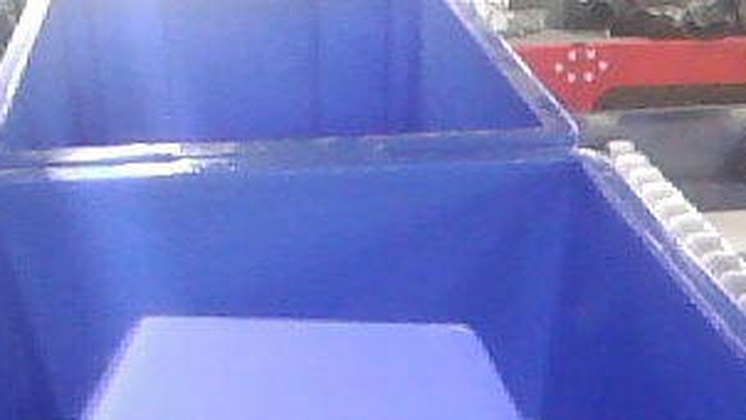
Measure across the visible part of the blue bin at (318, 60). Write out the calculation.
True size ≈ 33.9 cm
Opposite edges: (0, 72), (513, 53)
Size in the image = √((513 − 0)² + (72 − 53)²) = 513 px
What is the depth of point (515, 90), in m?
0.74
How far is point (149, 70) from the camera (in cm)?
104.6
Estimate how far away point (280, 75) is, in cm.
105.6
